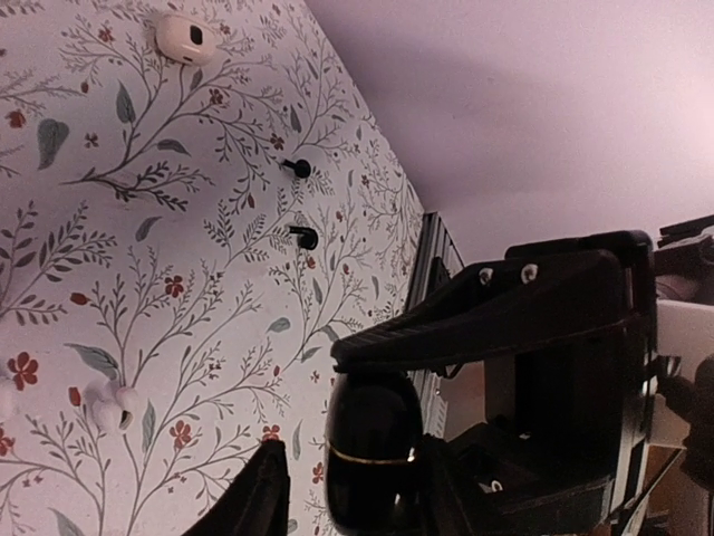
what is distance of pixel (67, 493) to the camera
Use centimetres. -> Pixel (67, 493) has a depth from the camera of 12.2 cm.
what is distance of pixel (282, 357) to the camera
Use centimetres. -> Pixel (282, 357) has a depth from the camera of 27.7 cm.
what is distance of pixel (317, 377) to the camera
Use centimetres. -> Pixel (317, 377) has a depth from the camera of 30.5 cm.
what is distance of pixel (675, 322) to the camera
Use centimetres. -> Pixel (675, 322) has a depth from the camera of 9.1 cm.
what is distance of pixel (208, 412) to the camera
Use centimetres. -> Pixel (208, 412) has a depth from the camera of 20.8 cm.
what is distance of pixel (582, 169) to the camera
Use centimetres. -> Pixel (582, 169) has a depth from the camera of 56.5 cm.
